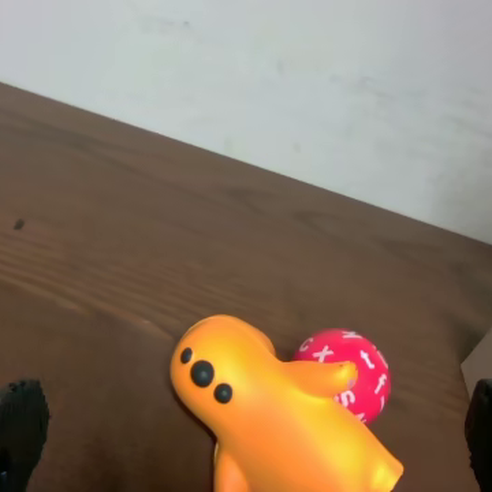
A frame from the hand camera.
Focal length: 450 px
(1) If the photo were a map with north at the top, would the yellow duck toy at (295, 446) be south of the red ball at (335, 346)?
Solution: yes
(2) Which way should the wrist camera pan, right or left, to push the red ball at (335, 346) out of the image soonest?
Solution: left
(3) If I flick the red ball at (335, 346) sideways toward whichever left-or-right border of the image is farthest, does it go left or right?
Solution: left
